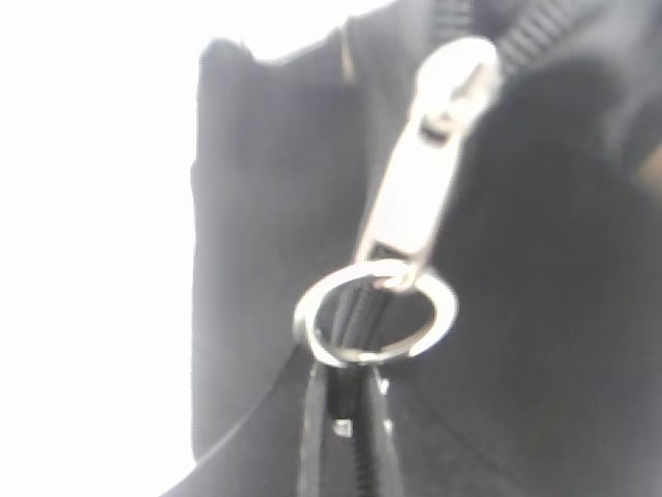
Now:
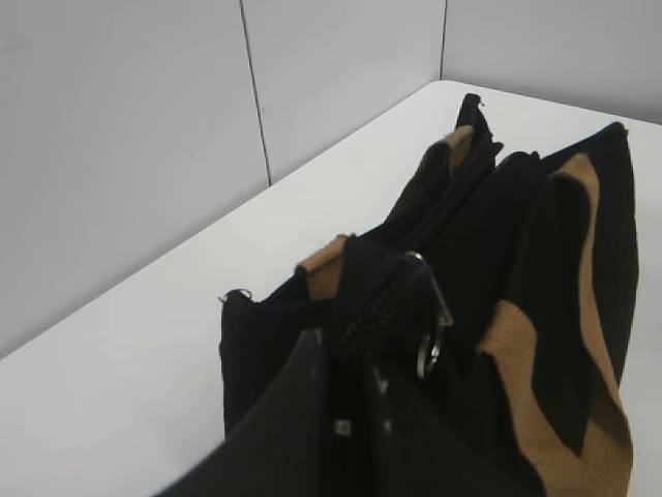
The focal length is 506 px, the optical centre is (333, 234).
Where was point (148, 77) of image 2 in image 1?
out of view
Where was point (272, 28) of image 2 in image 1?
out of view
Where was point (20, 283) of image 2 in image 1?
out of view
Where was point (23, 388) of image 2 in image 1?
out of view
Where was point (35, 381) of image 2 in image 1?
out of view
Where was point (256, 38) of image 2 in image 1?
out of view
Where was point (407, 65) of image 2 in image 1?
out of view
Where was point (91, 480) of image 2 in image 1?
out of view
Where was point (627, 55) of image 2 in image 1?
out of view
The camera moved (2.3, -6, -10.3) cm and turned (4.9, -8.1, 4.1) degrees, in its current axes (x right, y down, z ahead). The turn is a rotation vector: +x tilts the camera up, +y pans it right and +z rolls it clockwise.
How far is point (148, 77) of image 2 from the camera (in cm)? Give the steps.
Same point in image 1: out of view, so can't triangulate
Depth: about 43.0 cm
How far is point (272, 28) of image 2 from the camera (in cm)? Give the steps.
Same point in image 1: out of view, so can't triangulate
Depth: about 52.6 cm
